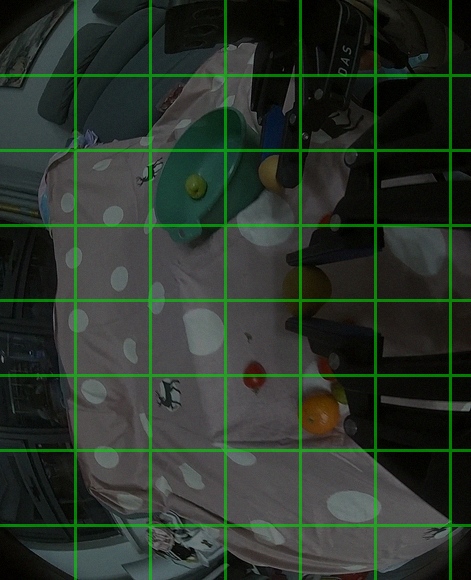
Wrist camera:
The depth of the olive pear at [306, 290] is 103 mm.
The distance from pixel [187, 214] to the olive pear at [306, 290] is 314 mm.
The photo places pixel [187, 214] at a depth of 362 mm.
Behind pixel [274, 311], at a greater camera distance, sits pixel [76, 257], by 293 mm.
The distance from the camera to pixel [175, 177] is 355 mm.
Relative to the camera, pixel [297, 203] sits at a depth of 221 mm.
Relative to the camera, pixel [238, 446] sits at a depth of 231 mm.
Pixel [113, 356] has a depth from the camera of 508 mm.
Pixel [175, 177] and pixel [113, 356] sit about 466 mm from each other.
